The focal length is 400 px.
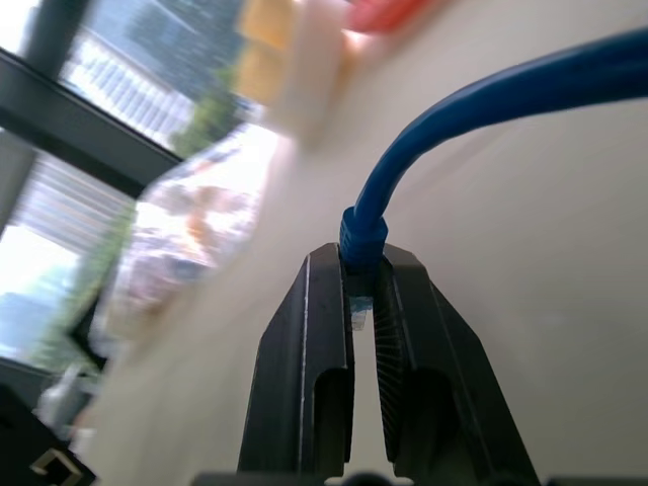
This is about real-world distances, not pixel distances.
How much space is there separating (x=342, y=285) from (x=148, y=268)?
17.69 inches

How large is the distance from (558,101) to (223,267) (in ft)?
1.140

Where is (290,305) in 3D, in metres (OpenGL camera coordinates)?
(-0.005, -0.011, -0.072)

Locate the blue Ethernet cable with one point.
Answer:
(486,102)

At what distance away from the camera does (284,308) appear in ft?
0.237

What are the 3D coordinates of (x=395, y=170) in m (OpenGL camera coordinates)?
(0.013, 0.012, -0.066)

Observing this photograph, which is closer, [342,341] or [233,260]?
[342,341]

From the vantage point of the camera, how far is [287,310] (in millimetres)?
71

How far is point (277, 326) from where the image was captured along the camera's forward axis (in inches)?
2.70

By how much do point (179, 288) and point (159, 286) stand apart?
0.074 ft

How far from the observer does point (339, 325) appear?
0.067 metres

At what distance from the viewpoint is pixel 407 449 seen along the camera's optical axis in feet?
0.218

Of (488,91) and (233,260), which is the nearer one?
(488,91)

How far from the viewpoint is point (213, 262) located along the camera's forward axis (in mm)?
393

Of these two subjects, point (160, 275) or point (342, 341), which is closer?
point (342, 341)

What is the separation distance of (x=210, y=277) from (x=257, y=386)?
1.124ft

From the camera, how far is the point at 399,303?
0.230ft

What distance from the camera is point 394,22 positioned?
316 mm
